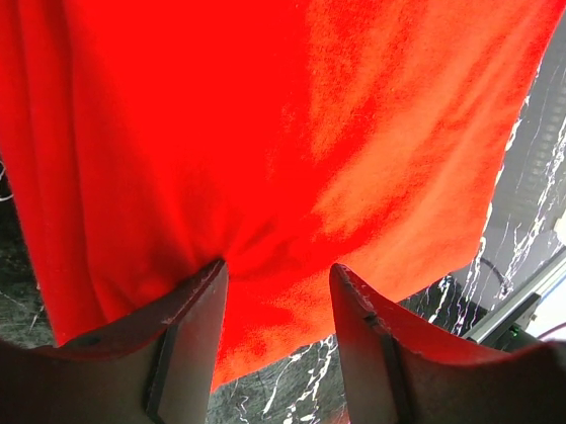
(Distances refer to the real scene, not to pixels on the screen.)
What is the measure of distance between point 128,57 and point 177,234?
54 millimetres

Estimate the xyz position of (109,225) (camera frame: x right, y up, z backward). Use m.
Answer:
(-0.050, -0.004, -0.113)

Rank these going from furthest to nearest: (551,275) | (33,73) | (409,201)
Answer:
(551,275), (409,201), (33,73)

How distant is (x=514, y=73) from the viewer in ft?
0.672

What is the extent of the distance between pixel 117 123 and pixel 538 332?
2.455 feet

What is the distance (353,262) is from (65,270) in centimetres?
11.9

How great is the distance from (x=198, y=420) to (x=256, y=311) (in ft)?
0.182

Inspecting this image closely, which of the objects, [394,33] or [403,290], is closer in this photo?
[394,33]

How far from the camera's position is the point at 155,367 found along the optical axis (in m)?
0.072

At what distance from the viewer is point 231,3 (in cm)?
10.8

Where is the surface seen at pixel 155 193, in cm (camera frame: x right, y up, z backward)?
(-3.7, 0.5, -11.5)

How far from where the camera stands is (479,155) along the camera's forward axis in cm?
22.0

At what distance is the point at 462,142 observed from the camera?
0.200 m

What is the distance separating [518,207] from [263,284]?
1.030 feet

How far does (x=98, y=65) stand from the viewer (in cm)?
9.5

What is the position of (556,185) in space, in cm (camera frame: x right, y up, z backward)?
(29.2, 2.8, -41.9)

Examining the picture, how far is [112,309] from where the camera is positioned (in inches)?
4.84

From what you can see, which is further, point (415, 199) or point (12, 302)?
point (415, 199)

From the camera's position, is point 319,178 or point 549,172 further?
point 549,172

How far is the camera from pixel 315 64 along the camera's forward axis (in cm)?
13.0

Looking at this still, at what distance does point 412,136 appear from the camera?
17.4 centimetres

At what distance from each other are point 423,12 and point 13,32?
5.11 inches

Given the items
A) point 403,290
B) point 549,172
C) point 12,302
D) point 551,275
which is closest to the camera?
point 12,302
